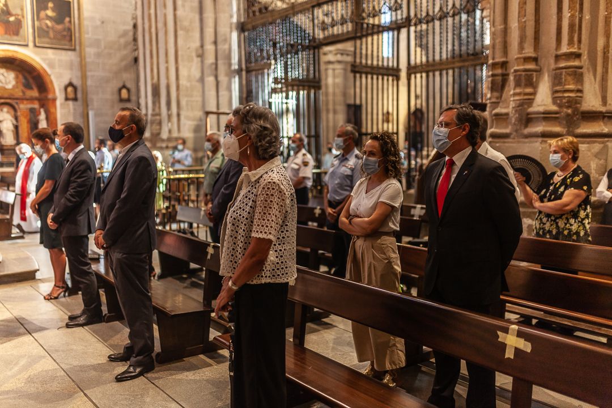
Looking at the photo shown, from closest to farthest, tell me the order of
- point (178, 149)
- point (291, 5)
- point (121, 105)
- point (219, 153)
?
point (219, 153) < point (291, 5) < point (178, 149) < point (121, 105)

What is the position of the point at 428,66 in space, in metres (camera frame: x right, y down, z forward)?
(2.27, -2.57, 9.93)

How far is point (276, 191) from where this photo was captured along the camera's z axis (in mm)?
2340

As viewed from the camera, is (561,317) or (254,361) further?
(561,317)

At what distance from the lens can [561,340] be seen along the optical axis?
197cm

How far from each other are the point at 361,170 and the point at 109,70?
16.4 meters

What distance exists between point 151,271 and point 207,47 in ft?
28.6

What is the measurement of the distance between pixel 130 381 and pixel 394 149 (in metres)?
2.32

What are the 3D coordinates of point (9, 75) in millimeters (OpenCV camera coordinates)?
(-9305, -4026, 16734)

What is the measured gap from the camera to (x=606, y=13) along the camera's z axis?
5750 mm

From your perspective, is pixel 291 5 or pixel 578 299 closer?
pixel 578 299

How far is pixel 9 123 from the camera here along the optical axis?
16641mm

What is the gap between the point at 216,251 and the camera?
3.96 metres

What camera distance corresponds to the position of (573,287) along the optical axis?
324 centimetres

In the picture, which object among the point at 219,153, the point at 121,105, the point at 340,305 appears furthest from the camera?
the point at 121,105

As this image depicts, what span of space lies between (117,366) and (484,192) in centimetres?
280

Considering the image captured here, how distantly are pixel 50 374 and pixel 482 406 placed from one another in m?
2.84

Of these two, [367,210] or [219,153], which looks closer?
[367,210]

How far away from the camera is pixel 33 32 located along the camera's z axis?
651 inches

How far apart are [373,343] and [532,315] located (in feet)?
4.81

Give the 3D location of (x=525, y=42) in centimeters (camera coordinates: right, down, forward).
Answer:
(244, -180, 594)

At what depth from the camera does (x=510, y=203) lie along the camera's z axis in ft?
8.43

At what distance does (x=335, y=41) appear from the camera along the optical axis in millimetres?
10562
